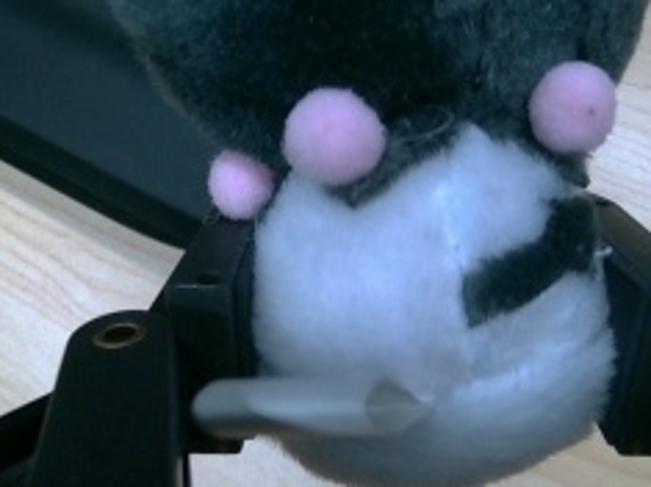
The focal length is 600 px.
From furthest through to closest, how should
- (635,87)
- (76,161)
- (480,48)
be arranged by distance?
(76,161) → (635,87) → (480,48)

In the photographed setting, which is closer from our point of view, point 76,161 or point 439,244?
point 439,244

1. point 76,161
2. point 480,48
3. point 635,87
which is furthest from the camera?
point 76,161

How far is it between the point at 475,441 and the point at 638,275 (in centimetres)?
3.0

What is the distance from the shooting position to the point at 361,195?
76 mm

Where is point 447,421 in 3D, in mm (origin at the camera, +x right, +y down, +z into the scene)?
(15, 21, 72)

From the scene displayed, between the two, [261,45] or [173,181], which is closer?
[261,45]

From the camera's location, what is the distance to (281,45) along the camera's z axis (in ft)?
0.237

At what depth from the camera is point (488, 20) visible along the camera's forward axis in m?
0.068

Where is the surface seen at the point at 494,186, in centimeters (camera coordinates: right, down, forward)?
(2.1, -0.7, 7.2)

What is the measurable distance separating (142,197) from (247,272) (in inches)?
5.84

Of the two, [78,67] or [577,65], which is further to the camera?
[78,67]

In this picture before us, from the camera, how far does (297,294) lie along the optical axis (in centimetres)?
8.0

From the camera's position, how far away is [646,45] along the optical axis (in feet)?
0.664

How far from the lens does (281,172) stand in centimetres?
8.6

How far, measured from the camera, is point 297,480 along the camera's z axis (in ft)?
0.684

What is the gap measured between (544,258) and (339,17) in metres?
0.038

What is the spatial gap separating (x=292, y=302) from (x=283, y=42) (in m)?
0.033

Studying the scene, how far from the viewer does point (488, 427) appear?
72 millimetres

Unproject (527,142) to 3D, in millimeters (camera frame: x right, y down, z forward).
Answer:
(26, -13, 74)

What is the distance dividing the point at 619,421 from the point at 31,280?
0.677 feet

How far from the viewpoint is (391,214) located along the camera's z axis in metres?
0.073

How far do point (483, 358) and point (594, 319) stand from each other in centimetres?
1.9
